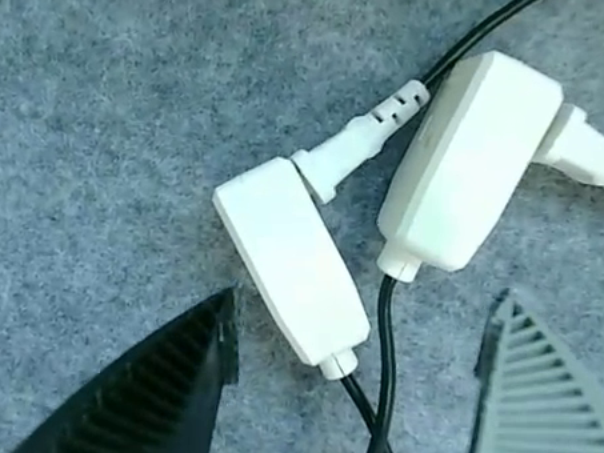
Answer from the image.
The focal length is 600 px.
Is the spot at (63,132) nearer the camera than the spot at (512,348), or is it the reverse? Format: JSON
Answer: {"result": "spot at (512,348)"}
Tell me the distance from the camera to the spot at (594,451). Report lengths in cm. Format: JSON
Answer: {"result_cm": 8.4}
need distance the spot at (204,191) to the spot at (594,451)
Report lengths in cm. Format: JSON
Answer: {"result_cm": 11.1}
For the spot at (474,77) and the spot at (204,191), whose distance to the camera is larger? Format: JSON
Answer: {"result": "spot at (204,191)"}
